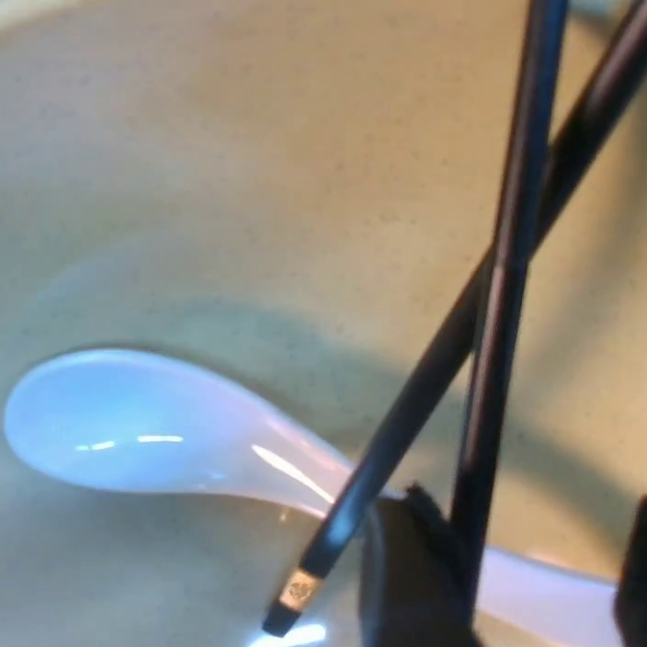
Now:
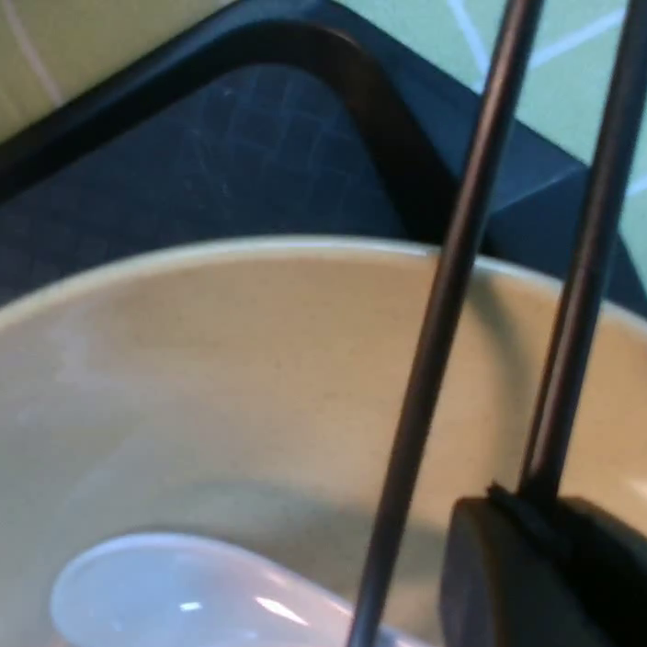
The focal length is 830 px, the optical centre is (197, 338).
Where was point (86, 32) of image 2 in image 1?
out of view
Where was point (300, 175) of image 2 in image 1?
out of view
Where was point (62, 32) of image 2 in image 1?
out of view
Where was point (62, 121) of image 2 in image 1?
out of view
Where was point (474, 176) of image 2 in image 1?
out of view
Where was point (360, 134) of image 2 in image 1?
out of view
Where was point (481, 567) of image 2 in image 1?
on the gripper
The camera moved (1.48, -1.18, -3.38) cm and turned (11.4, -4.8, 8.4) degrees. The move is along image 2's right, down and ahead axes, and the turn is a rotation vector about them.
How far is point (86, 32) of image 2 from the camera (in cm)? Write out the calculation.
In image 1: out of view, so can't triangulate
Estimated depth ≈ 20.2 cm
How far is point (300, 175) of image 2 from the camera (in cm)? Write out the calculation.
In image 1: out of view, so can't triangulate
Estimated depth ≈ 20.3 cm
